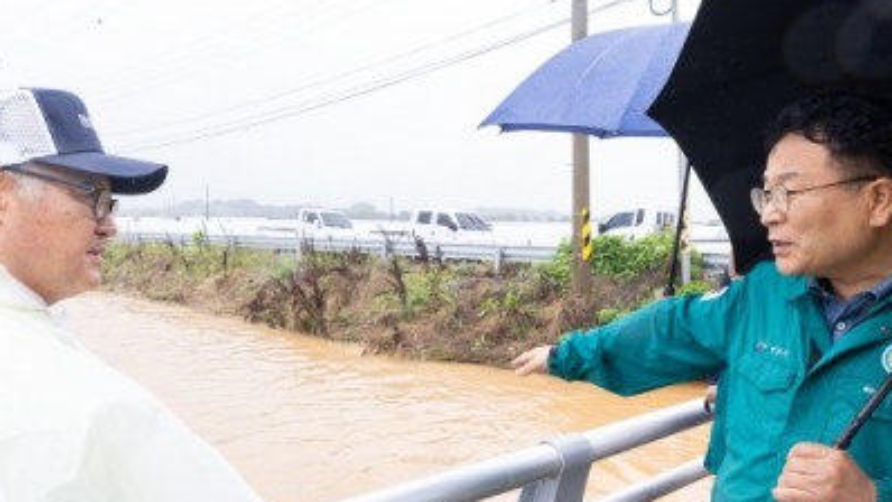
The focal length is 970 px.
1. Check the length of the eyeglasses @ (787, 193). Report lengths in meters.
0.15
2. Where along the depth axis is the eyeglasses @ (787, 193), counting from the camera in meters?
1.16
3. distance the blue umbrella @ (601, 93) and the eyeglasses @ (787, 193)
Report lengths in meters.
1.69
